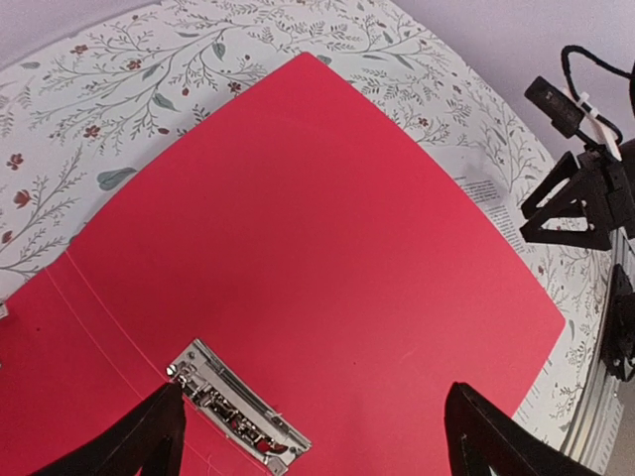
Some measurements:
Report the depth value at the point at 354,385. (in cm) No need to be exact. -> 19 centimetres.
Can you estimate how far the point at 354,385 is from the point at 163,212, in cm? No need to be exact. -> 16 centimetres.
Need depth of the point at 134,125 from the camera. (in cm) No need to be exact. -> 25 centimetres.
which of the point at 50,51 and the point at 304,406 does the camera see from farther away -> The point at 50,51.
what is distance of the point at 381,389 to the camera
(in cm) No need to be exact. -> 19 centimetres.
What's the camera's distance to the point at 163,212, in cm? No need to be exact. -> 21 centimetres.
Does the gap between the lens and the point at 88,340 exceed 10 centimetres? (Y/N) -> Y.
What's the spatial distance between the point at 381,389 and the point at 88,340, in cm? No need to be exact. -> 19 centimetres.
